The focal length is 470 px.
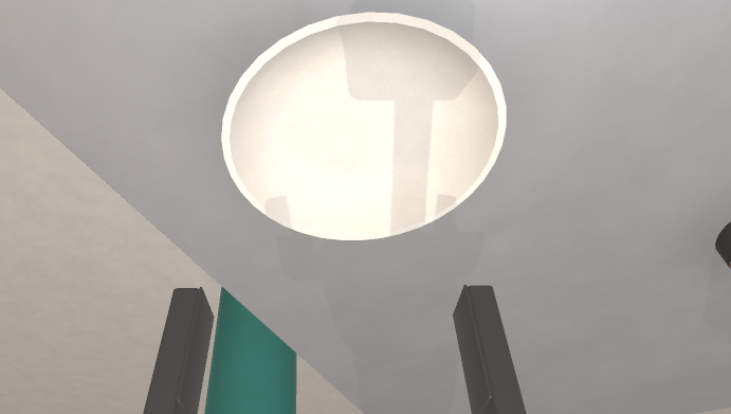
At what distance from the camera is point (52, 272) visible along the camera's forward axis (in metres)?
1.53

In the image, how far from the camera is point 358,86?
18.8 centimetres

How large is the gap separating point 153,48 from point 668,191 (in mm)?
257

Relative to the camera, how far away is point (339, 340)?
1.145 feet

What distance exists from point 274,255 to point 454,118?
130mm

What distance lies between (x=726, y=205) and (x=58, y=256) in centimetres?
171.6

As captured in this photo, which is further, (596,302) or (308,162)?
(596,302)

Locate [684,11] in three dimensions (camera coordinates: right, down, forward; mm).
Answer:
(117, -72, 185)

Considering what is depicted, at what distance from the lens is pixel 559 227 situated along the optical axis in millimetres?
272

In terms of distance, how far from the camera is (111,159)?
207 millimetres

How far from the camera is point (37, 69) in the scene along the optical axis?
17.3cm

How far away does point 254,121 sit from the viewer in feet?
0.61

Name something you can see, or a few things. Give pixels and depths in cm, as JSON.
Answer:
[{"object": "bowl", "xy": [364, 126], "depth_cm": 20.3}]

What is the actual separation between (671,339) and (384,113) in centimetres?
33.9

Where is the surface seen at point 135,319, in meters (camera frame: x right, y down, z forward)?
(-0.915, 0.445, 1.787)

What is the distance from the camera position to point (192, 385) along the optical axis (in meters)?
0.10
